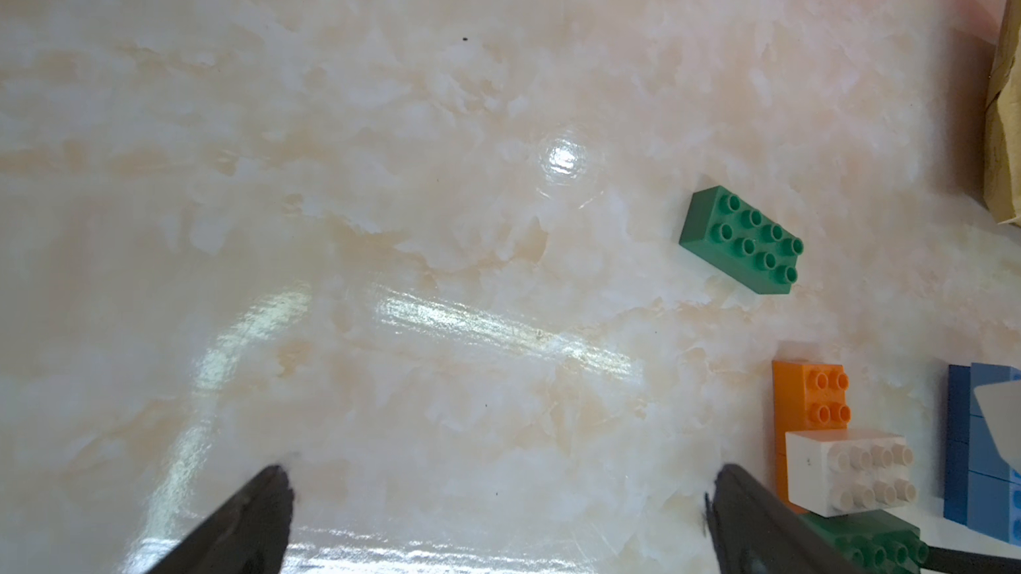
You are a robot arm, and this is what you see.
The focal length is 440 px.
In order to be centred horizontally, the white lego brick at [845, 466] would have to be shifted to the left.
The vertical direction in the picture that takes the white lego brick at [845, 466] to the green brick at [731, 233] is up.
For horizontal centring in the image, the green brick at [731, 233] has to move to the left.
